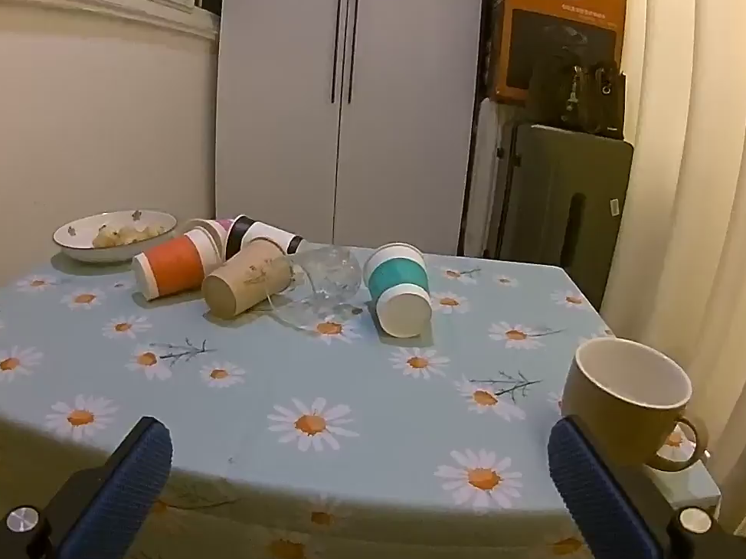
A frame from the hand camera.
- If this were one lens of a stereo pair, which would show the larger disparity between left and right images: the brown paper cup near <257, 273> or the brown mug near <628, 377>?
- The brown mug
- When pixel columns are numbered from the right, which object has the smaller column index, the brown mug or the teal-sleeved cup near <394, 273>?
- The brown mug
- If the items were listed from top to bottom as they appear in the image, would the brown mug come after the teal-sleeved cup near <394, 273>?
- Yes
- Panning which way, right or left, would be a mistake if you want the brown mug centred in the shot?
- Left
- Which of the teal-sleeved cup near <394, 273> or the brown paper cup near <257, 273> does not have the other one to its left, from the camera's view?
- The brown paper cup
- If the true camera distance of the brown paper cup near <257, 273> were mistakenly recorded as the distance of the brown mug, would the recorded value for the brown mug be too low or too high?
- Too high
